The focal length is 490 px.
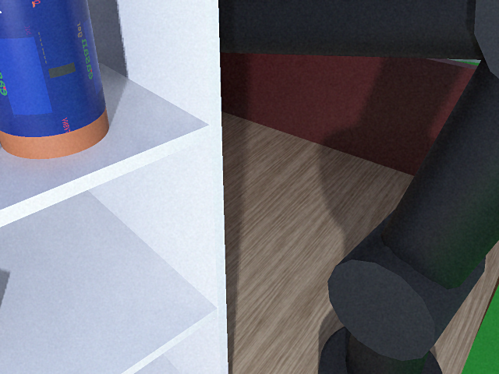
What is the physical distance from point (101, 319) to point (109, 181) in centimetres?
15.0

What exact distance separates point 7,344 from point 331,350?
0.356 metres

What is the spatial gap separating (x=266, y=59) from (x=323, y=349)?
0.634 meters

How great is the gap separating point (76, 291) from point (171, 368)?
0.656 ft

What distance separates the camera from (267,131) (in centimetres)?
109.2

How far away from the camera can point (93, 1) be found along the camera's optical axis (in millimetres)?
381

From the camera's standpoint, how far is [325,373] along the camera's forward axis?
0.561 m

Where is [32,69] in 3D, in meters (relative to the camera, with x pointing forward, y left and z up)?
(0.260, 0.115, 0.062)

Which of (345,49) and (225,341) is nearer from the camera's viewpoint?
(345,49)

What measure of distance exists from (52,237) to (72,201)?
6.2 cm

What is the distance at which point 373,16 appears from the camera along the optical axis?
0.349 meters

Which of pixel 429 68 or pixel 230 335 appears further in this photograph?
pixel 429 68

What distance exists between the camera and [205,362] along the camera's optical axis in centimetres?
51.1

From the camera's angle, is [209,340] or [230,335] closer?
[209,340]

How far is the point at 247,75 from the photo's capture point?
42.19 inches

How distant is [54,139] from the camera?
0.939ft

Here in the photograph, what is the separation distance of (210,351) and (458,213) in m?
0.272

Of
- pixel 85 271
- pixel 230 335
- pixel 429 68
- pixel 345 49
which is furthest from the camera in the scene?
pixel 429 68

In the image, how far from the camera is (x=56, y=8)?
25.2 cm

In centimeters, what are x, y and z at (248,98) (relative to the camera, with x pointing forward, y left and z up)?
(110.1, 0.3, 19.9)

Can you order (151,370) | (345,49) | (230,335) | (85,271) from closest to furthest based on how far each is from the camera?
1. (345,49)
2. (85,271)
3. (151,370)
4. (230,335)

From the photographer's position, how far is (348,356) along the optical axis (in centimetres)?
55.4

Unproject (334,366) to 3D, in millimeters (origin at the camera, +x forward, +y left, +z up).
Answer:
(568, -98, -208)
